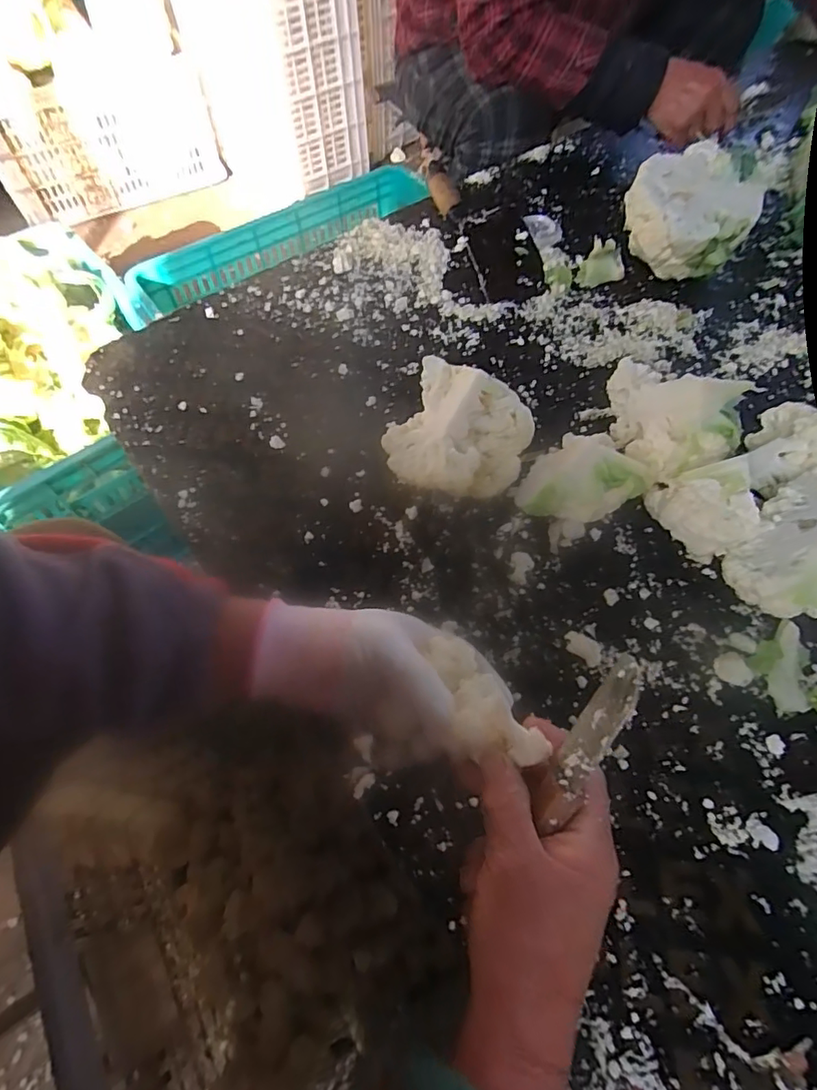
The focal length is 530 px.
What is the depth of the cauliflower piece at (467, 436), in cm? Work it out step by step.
Opposite edges: (387, 427), (518, 476)
Physical size ≈ 12.0 cm
Size in the image = sqrt((518 - 387)^2 + (476 - 427)^2) = 140 px
Depth = focal length * physical size / size in the image = 530 * 12.0 / 140 = 45.4 cm
